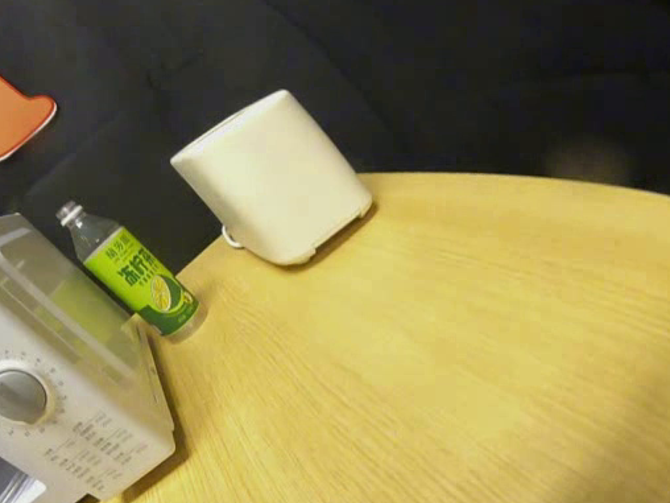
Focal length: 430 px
1. Find the depth of the white container located at column 274, row 174. Answer in a sentence.
The white container located at column 274, row 174 sits about 14.8in away.
2. Looking at this photo, what's the depth of the green bottle located at column 136, row 280? Tell me briefly.
I'd estimate 14.7in.
3. closer to camera: the point at column 98, row 115 or the point at column 460, row 312? Tell me briefly.
The point at column 460, row 312 is in front.
4. I want the one farther from the camera, the point at column 255, row 421 or the point at column 317, row 34. Tell me briefly.
I'd go with the point at column 317, row 34.
5. Camera-to-point at column 468, row 127 range? Tell me briefly.
Roughly 29.0in from the viewpoint.
